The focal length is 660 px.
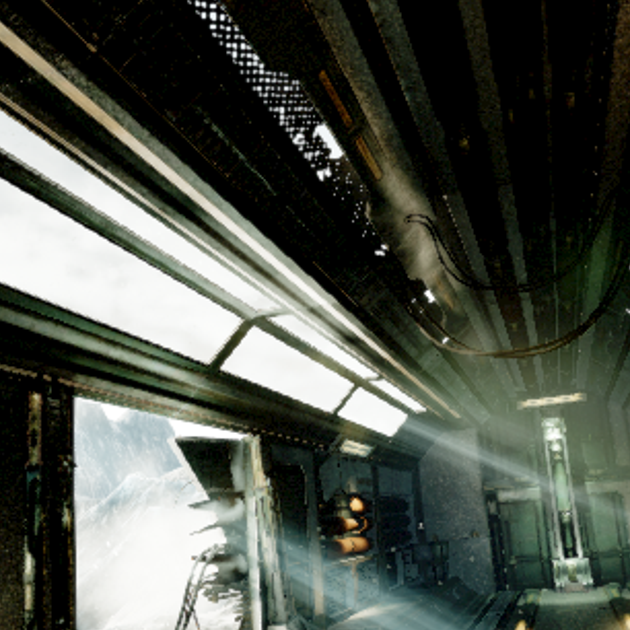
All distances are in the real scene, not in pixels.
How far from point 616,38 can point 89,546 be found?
23.4m

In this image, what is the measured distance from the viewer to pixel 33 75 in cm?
338

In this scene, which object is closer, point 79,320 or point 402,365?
point 79,320

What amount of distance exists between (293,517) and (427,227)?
4793 mm

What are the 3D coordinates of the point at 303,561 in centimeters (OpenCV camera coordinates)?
(-14, 345, 897)

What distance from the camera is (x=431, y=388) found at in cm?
1085

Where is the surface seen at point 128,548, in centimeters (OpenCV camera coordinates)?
(-583, 752, 2123)

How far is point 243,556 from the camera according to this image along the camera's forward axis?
8320 millimetres

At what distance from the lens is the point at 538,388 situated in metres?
14.6

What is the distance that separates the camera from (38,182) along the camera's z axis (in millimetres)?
4267

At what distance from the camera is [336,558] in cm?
1068

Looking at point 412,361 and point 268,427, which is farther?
point 412,361

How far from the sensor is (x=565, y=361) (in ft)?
41.2

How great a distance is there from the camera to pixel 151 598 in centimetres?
1920

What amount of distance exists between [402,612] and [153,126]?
29.3 feet

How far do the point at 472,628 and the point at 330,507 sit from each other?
3.18 m

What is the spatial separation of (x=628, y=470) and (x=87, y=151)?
47.0 ft

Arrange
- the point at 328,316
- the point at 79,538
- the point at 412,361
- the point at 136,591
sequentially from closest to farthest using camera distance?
the point at 328,316 → the point at 412,361 → the point at 136,591 → the point at 79,538

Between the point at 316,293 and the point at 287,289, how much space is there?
29cm

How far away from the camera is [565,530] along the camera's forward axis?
46.7 feet

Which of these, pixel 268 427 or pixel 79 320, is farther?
pixel 268 427

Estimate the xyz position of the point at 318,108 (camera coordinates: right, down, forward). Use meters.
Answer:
(0.05, -1.30, 4.45)

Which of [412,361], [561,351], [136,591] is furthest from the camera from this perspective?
[136,591]
